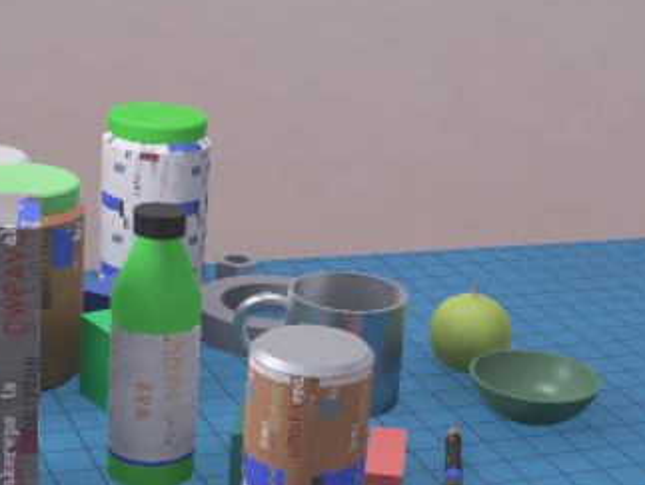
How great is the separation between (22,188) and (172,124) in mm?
193

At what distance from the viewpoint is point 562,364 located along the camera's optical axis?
1053mm

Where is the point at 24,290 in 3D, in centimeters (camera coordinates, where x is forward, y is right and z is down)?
(79.7, -15.4, 2.5)

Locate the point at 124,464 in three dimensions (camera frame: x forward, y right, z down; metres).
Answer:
(0.887, -0.115, 0.129)

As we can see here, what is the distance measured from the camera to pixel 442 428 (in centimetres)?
99.6

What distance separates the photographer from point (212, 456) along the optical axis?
93.5 cm

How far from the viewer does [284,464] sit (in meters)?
0.783

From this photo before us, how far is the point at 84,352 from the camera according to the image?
0.996 metres

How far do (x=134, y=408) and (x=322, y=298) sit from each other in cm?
21.4

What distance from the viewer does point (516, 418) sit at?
0.995 m

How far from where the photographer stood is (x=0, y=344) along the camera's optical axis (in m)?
0.805

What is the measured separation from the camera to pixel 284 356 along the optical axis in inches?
30.64
